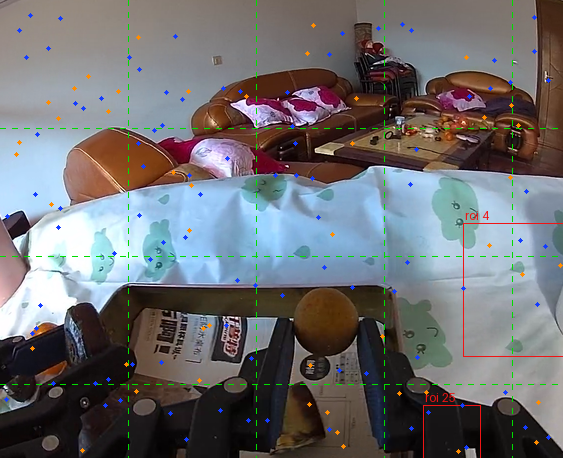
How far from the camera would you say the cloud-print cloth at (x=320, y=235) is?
~25.0cm
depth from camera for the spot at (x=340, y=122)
~251.9cm
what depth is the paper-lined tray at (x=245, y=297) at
~19.3cm
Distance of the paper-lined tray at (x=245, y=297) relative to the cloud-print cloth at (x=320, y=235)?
~8.8cm
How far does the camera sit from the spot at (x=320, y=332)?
~10.8cm
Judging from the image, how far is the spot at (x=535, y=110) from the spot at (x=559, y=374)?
~371.8cm
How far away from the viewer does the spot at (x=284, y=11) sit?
~284.5cm
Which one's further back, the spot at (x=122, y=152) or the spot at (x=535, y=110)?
the spot at (x=535, y=110)
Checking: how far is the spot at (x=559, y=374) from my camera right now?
~11.7cm
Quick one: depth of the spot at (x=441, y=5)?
~281.2cm
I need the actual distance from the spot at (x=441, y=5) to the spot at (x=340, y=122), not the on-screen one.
~259.8cm
